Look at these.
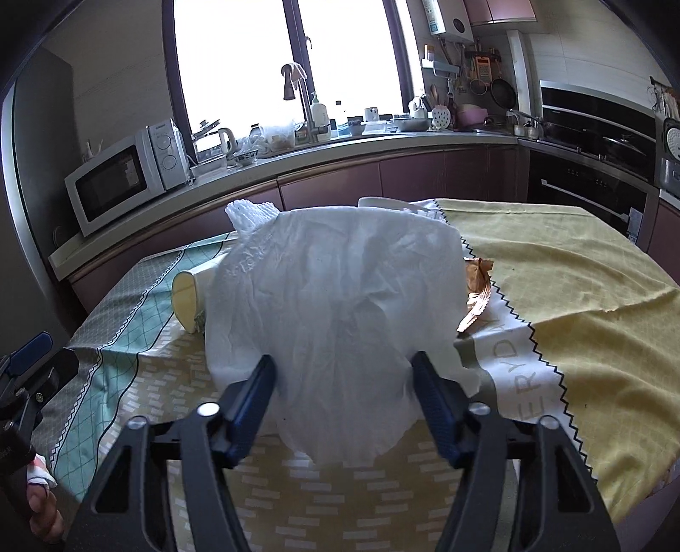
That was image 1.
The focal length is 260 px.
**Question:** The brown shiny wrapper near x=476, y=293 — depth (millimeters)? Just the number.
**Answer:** 205

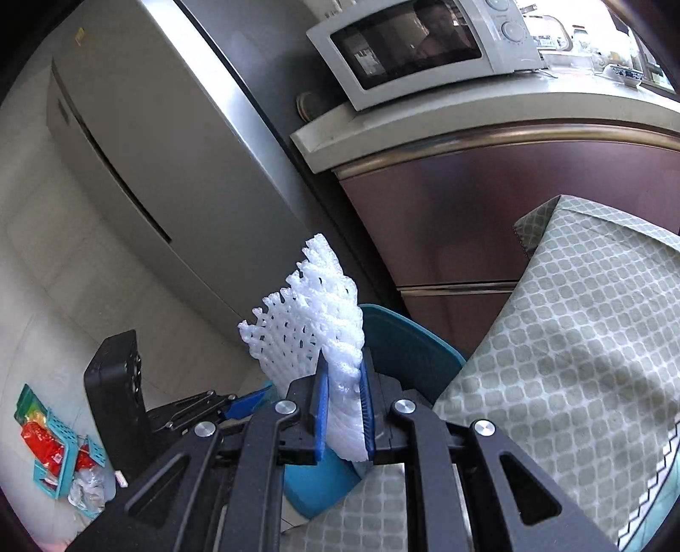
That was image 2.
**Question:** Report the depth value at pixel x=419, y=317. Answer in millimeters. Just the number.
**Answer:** 721

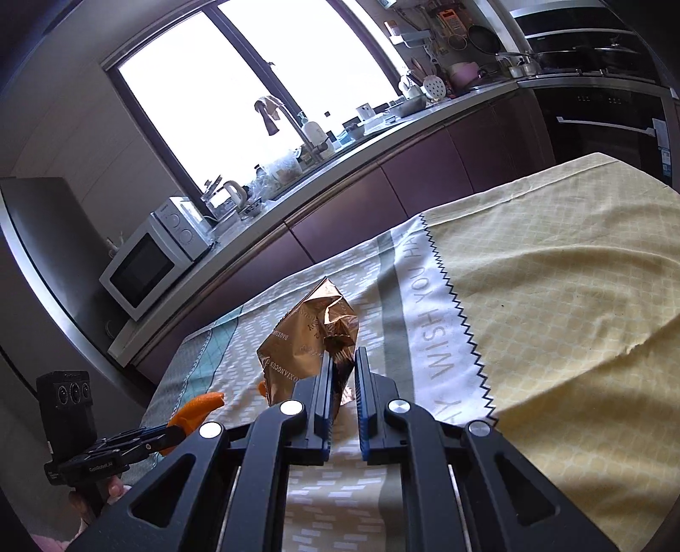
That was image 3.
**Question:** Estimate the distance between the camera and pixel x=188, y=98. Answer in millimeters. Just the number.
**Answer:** 950

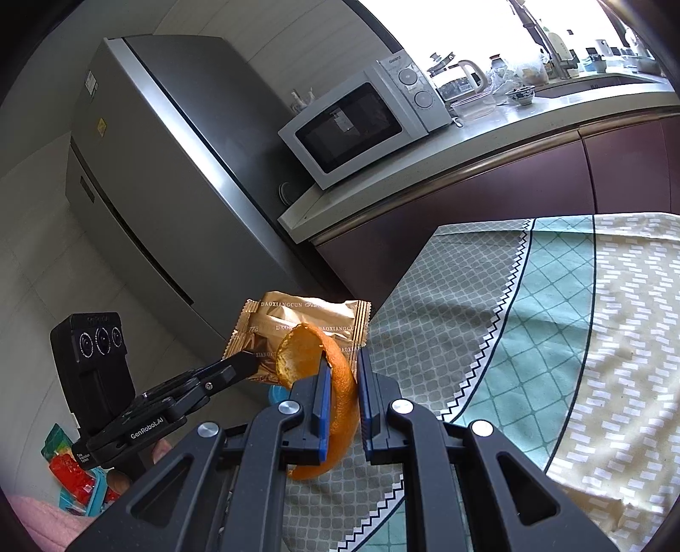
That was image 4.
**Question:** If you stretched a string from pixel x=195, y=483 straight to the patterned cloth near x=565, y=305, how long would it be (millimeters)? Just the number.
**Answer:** 272

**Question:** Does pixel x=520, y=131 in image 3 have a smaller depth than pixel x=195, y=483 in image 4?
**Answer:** no

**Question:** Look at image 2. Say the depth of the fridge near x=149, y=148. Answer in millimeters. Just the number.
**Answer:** 394

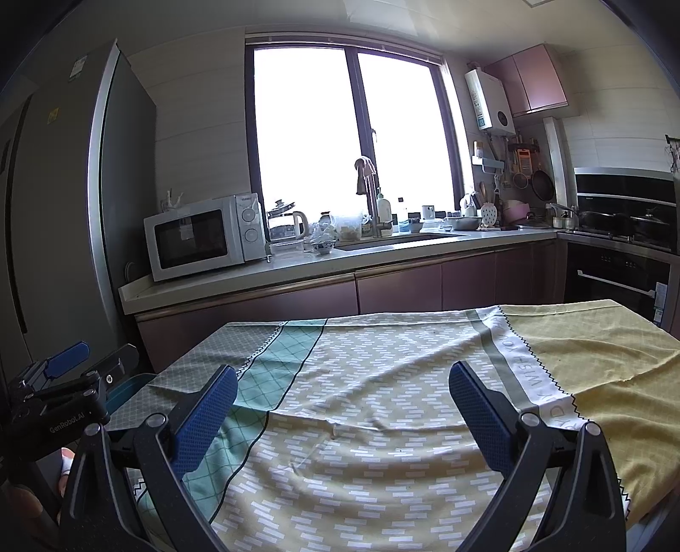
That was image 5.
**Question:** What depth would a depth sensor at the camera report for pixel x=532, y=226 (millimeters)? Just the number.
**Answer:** 1447

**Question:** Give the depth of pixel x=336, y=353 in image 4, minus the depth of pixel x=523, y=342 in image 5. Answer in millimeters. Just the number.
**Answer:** -214

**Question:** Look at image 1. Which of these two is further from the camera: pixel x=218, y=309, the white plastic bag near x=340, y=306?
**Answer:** pixel x=218, y=309

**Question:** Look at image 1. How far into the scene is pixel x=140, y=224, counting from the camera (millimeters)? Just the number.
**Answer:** 542

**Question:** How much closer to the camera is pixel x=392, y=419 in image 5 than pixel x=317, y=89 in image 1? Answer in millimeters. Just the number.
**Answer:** 922

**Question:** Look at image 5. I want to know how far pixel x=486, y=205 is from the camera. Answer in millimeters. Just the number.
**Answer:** 1542

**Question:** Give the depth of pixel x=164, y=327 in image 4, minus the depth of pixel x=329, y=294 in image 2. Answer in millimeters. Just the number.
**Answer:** 1037

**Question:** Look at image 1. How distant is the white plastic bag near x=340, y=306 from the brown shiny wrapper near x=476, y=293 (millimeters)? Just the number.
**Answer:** 151

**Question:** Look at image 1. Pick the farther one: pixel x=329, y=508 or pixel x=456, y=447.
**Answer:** pixel x=329, y=508

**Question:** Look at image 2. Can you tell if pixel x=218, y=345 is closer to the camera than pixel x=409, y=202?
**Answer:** no

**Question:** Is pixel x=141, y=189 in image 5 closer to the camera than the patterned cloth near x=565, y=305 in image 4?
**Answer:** no

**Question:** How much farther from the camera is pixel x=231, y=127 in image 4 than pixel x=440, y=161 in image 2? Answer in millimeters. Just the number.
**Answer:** 256

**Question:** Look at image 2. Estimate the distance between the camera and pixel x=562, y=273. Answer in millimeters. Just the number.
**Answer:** 144

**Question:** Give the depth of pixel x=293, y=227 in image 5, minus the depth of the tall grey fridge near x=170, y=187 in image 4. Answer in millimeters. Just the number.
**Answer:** 676

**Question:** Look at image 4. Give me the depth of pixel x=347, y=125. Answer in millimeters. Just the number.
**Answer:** 620

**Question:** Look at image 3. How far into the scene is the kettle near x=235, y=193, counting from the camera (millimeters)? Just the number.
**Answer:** 1086

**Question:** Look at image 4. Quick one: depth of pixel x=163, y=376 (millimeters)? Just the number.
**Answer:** 1102

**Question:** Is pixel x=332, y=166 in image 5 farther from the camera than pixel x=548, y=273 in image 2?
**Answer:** yes

